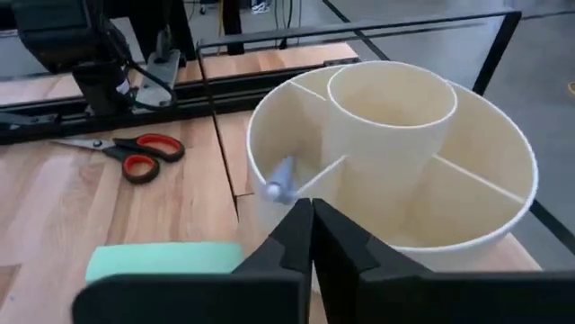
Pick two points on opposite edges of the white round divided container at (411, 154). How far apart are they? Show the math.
Real span ≈ 14.6 cm
Edge pixels: (248, 128), (534, 193)
Span in the image = √((534 - 248)² + (193 - 128)²) = 293 px
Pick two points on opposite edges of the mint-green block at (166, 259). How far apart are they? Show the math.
Real span ≈ 10.7 cm
Edge pixels: (88, 265), (242, 254)
Span in the image = √((242 - 88)² + (265 - 254)²) = 154 px
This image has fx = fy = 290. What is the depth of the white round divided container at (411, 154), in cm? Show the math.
Depth = focal length · real span / span in the image = 290 · 14.6 / 293 = 14.5 cm
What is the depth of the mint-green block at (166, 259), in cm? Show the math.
Depth = focal length · real span / span in the image = 290 · 10.7 / 154 = 20.1 cm
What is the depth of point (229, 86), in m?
0.463
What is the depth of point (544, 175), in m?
1.448
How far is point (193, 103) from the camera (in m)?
0.421
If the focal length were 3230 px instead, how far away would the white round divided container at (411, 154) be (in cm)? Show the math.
Depth = focal length · real span / span in the image = 3230 · 14.6 / 293 = 160.9 cm
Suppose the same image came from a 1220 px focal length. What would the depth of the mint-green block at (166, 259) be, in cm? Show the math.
Depth = focal length · real span / span in the image = 1220 · 10.7 / 154 = 84.8 cm
